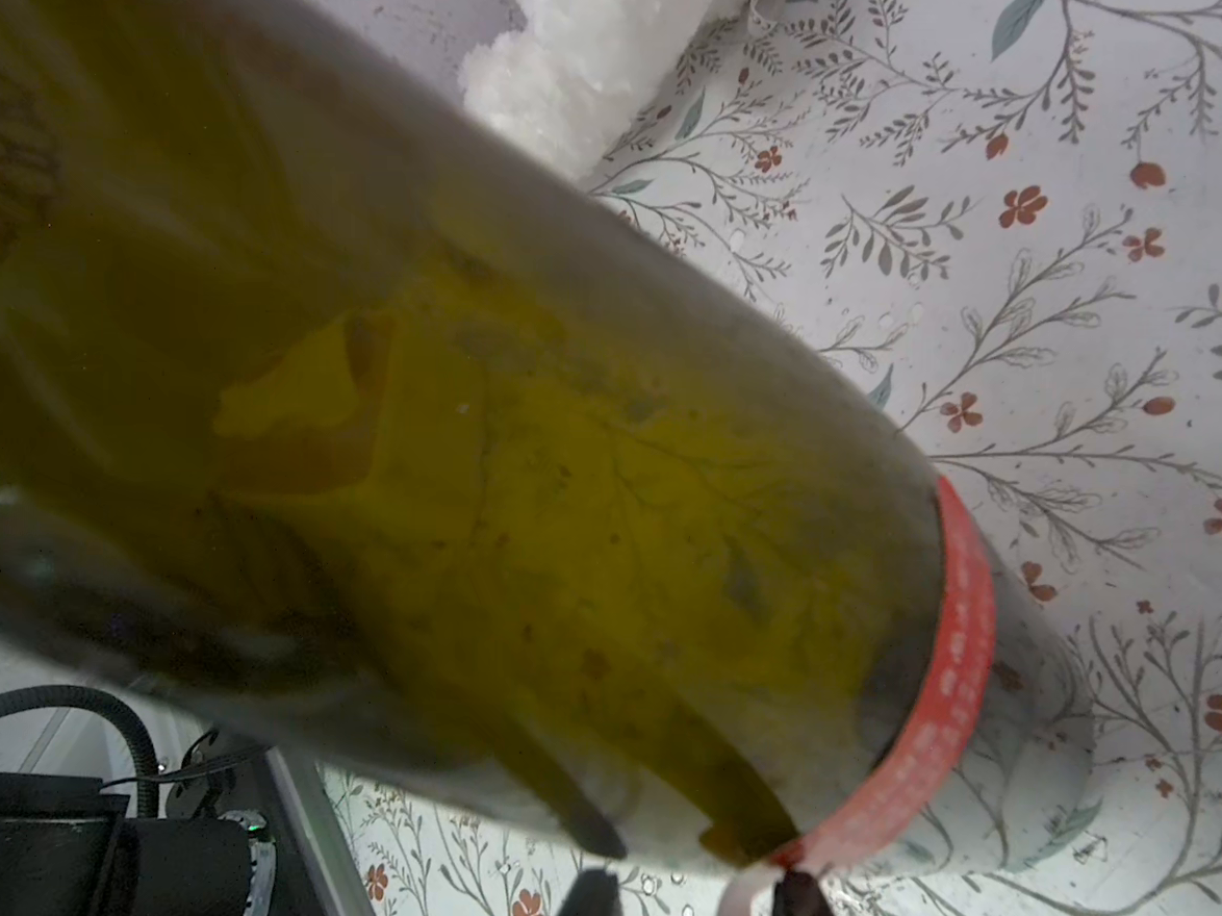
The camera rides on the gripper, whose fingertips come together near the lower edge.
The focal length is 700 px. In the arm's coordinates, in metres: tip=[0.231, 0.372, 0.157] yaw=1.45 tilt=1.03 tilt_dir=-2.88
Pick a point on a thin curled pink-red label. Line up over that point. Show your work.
Thin curled pink-red label: at (914, 770)
Where the gripper would land: (954, 904)
Offset right in the picture: about 0.029 m, ignoring height (the point only appears left of the landing spot because of the viewpoint)
Offset up in the picture: about 0.018 m
Picture right, in the arm's axes = (cos(yaw), sin(yaw)) = (cos(1.45), sin(1.45)) = (0.121, 0.993)
Picture up, in the arm's axes = (-sin(yaw), cos(yaw)) = (-0.993, 0.121)
Move = offset right * picture right + offset up * picture up = 0.029 * (0.121, 0.993) + 0.018 * (-0.993, 0.121) = (-0.014, 0.031) m
New position = tip + move = (0.231, 0.372) + (-0.014, 0.031) = (0.217, 0.403) m
Distance to move = sqrt((-0.014)^2 + 0.031^2) = 0.034 m
Lined up before moving (within 0.02 m)? 0.034 >= 0.02, so no
